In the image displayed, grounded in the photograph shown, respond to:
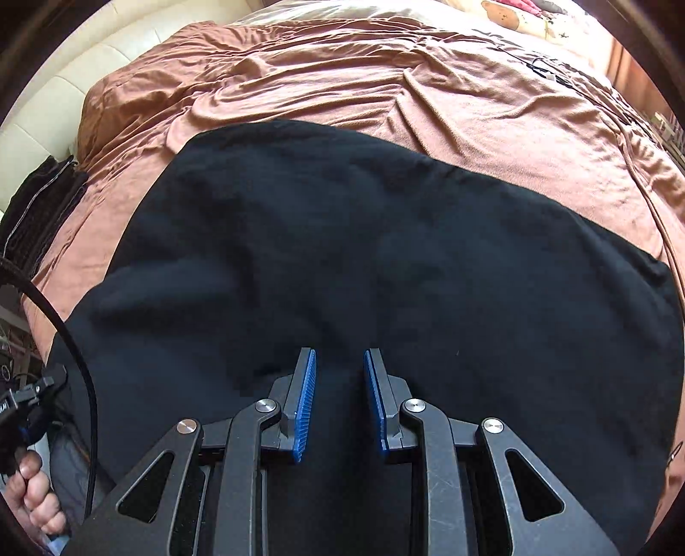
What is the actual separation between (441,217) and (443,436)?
12.5 cm

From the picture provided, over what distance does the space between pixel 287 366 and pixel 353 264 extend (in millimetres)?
62

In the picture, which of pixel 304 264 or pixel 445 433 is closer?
pixel 445 433

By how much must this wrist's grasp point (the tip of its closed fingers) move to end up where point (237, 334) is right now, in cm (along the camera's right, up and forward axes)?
(-5.6, 1.4, 0.5)

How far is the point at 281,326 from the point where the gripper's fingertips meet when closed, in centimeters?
3.7

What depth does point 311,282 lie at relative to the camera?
13.9cm

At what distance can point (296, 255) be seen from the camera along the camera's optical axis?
0.468 feet

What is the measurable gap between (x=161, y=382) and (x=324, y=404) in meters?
0.09

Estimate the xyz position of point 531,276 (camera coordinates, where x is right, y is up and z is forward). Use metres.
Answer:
(0.107, 0.009, 0.126)

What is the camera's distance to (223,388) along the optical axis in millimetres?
123

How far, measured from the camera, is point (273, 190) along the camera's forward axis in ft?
0.52

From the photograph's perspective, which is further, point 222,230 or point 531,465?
point 222,230

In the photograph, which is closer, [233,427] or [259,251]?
[233,427]

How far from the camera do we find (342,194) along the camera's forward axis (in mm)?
156

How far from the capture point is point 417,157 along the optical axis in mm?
166

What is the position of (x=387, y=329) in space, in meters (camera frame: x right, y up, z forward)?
(0.023, -0.018, 0.131)

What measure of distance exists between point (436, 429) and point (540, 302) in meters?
0.10

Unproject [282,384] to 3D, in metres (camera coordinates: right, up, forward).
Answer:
(-0.021, -0.033, 0.092)

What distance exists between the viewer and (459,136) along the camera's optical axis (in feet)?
0.61

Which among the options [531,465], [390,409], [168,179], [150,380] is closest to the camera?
[531,465]

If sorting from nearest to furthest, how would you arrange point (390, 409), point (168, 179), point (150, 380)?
point (390, 409)
point (150, 380)
point (168, 179)

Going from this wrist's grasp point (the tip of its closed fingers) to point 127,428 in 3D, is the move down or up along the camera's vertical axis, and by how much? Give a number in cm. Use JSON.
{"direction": "down", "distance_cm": 4.3}

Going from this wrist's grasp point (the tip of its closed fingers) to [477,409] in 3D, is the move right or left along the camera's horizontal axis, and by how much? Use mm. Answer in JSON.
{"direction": "right", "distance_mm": 63}

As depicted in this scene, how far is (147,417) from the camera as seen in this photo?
11.1 centimetres

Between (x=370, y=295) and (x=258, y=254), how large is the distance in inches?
2.56

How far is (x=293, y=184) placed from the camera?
0.16 meters

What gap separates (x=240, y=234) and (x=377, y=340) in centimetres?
9.8
